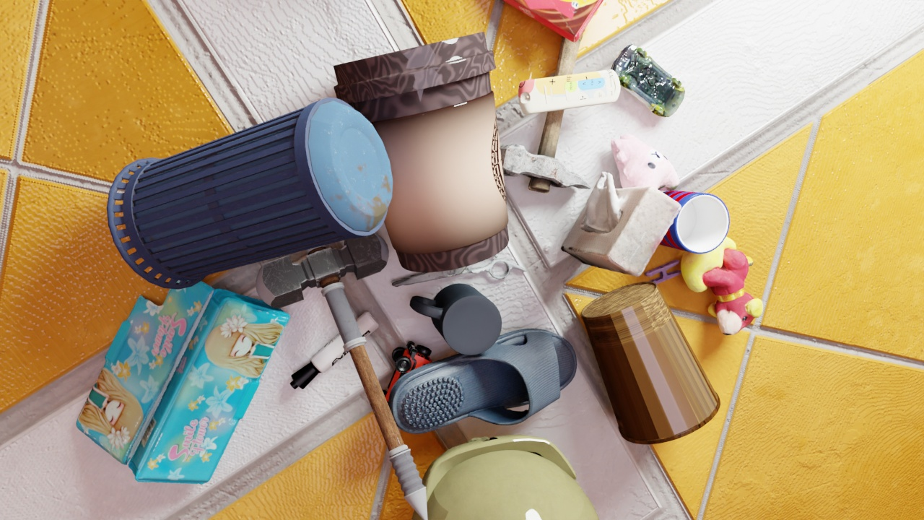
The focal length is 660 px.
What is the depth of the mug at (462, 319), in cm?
79.6
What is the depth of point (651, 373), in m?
0.773
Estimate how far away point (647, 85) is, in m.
0.811
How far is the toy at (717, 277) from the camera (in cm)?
88.3
